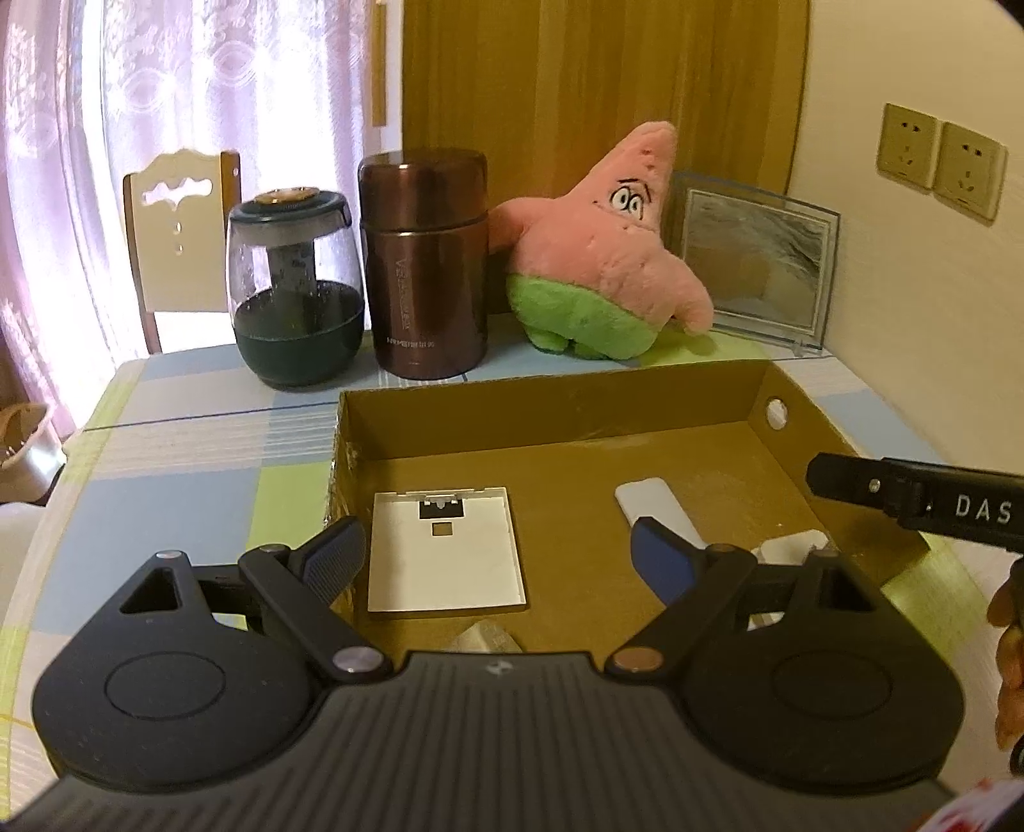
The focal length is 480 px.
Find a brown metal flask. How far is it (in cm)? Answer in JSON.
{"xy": [423, 262], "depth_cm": 37.3}
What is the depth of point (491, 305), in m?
0.48
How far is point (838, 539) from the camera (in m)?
0.27
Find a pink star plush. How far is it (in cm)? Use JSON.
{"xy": [608, 249], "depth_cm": 38.4}
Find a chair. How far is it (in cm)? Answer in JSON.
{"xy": [183, 236], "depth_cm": 86.1}
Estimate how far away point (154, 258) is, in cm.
89.7
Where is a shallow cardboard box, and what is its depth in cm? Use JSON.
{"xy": [576, 399], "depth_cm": 34.0}
